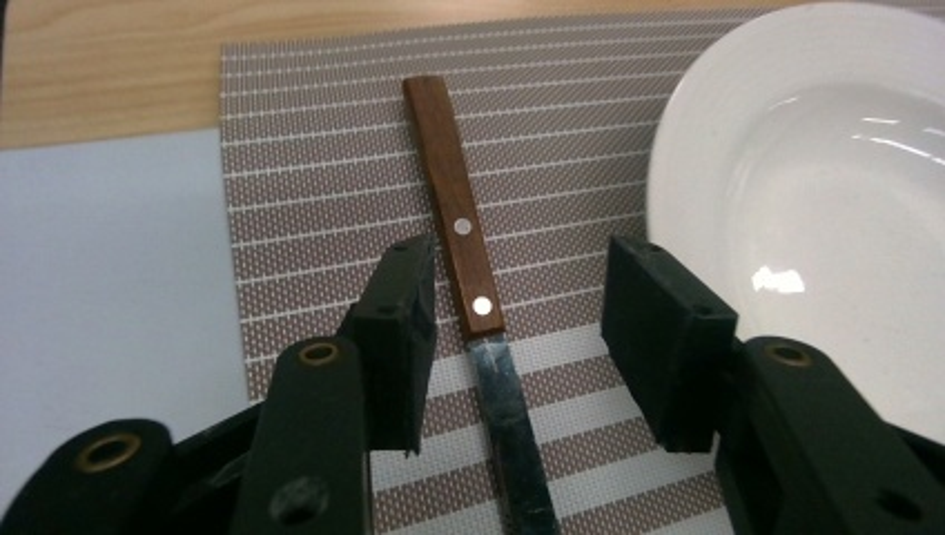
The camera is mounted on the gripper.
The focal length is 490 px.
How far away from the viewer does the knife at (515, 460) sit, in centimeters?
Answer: The depth is 15.0 centimeters.
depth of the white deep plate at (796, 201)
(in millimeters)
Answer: That's 193 millimeters.
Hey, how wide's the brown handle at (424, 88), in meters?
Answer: Just about 0.014 meters.
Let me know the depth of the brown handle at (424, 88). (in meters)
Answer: Estimated at 0.182 meters.
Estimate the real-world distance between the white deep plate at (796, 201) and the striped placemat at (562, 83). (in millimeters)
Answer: It's about 106 millimeters.
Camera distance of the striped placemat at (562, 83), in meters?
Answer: The striped placemat at (562, 83) sits about 0.206 meters away.
